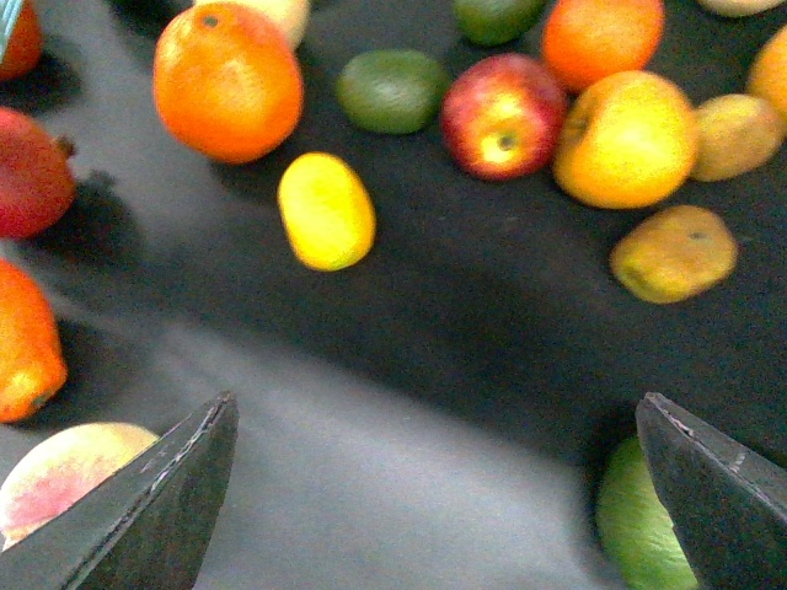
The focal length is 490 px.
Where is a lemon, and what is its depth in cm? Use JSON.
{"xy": [327, 209], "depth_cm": 30.1}
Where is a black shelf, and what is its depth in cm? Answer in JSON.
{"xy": [492, 320], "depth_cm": 32.5}
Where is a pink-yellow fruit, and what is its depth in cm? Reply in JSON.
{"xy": [62, 472], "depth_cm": 22.1}
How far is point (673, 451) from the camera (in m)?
0.088
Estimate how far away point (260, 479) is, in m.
0.283
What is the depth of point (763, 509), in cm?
7.0
